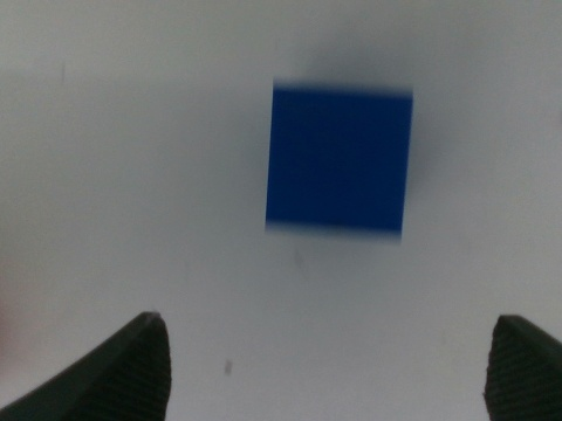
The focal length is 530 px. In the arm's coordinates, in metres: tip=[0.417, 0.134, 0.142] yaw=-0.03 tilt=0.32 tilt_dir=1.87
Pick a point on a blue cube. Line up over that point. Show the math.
Blue cube: at (340, 129)
Going straight down, the gripper lands at: (344, 264)
Offset right in the image: about -0.001 m
Offset up in the image: about 0.057 m
Image right, in the arm's axes = (cos(yaw), sin(yaw)) = (cos(-0.03), sin(-0.03)) = (1.000, -0.030)
Image up, in the arm's axes = (-sin(yaw), cos(yaw)) = (0.030, 1.000)
Move = offset right * image right + offset up * image up = -0.001 * (1.000, -0.030) + 0.057 * (0.030, 1.000) = (0.001, 0.057) m
Target = tip + move = (0.417, 0.134) + (0.001, 0.057) = (0.418, 0.191) m
Length of the move = sqrt(0.001^2 + 0.057^2) = 0.057 m
Lined up to begin with (within 0.02 m)? 0.057 >= 0.02, so no
